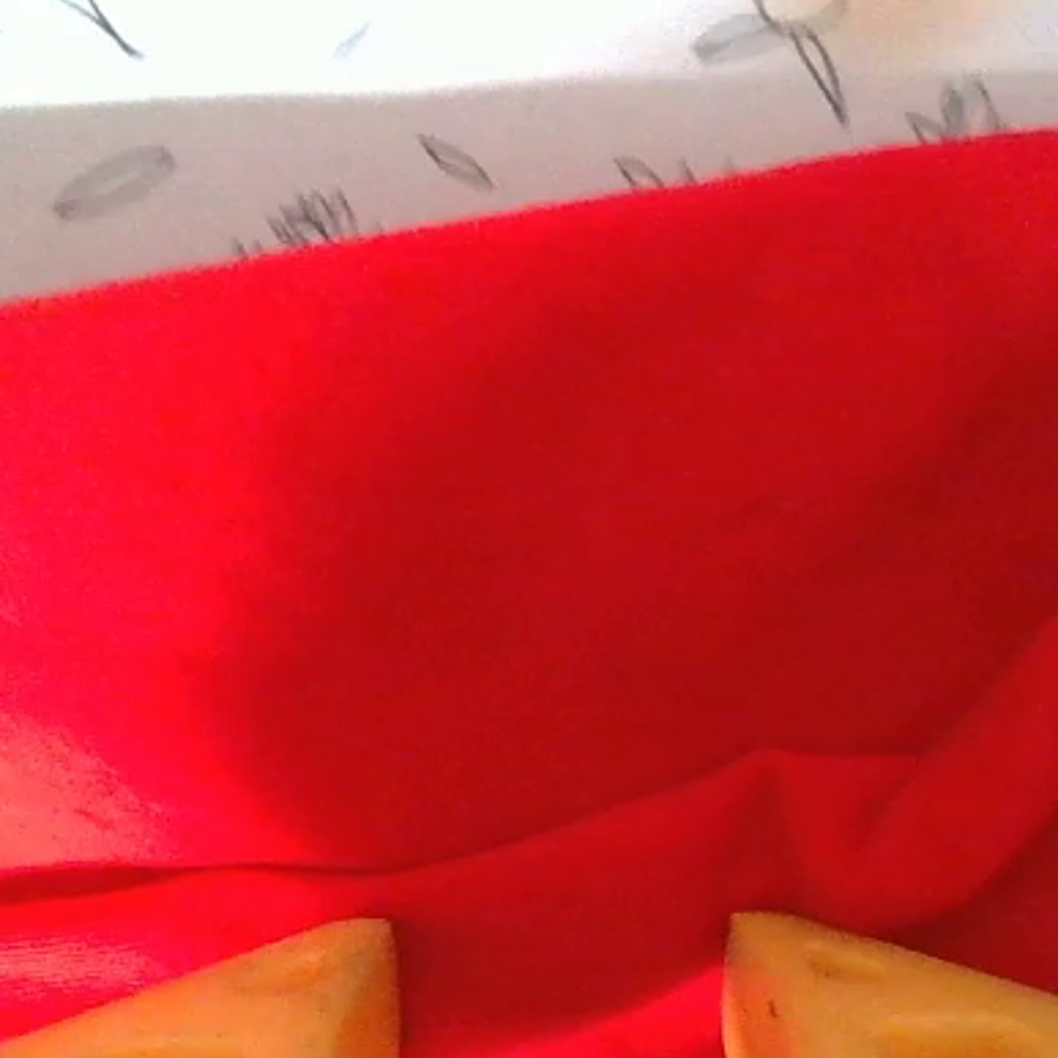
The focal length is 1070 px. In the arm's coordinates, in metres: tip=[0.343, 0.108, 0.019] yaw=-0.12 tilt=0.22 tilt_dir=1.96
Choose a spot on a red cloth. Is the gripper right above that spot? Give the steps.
Red cloth: pixel (887, 545)
Going straight down, the gripper lands at: (565, 966)
Gap right in the image ≈ 0.026 m
Gap up in the image ≈ 0.037 m
Image right, in the arm's axes = (cos(yaw), sin(yaw)) = (cos(-0.12), sin(-0.12)) = (0.993, -0.120)
Image up, in the arm's axes = (-sin(yaw), cos(yaw)) = (0.120, 0.993)
Move = gap right · image right + gap up · image up = 0.026 · (0.993, -0.120) + 0.037 · (0.120, 0.993) = (0.030, 0.034) m
Goal = tip + move = (0.343, 0.108) + (0.030, 0.034) = (0.373, 0.142) m
Distance to move = √(0.030² + 0.034²) = 0.045 m
Lined up (within 0.02 m)? 0.045 ≥ 0.02, so no
